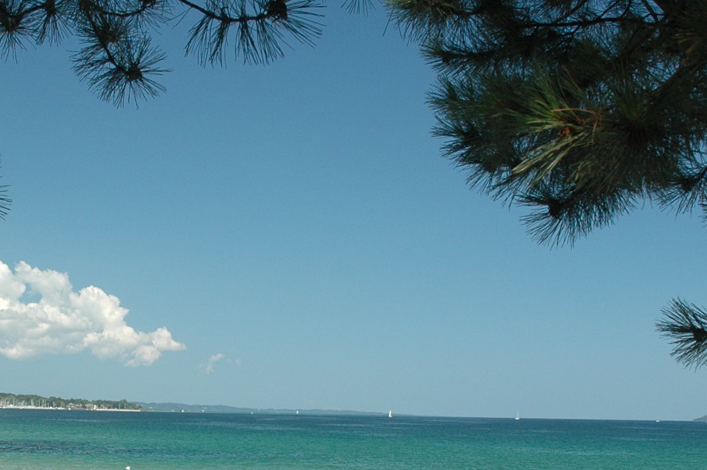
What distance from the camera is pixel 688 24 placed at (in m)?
2.96

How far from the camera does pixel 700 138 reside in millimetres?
3218

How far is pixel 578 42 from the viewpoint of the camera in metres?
3.66

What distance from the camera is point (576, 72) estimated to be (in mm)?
3227

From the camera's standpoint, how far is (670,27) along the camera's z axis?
3.20 meters

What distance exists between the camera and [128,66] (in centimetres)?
430

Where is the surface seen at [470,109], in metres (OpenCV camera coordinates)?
(0.33, -0.37, 2.89)

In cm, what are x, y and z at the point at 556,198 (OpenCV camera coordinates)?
(72, -12, 353)

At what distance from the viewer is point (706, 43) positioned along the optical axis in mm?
2894

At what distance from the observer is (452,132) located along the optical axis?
12.4 ft

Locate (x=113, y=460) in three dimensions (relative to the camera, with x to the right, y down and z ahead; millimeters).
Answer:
(-14424, 13545, 53099)

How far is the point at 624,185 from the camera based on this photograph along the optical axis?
122 inches
